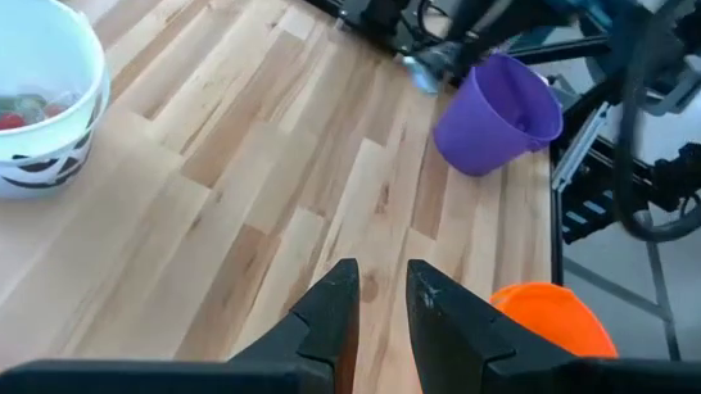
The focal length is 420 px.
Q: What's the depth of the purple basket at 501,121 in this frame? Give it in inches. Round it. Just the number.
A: 20
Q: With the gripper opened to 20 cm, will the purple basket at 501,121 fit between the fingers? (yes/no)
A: Yes.
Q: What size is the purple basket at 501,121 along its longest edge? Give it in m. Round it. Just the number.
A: 0.18
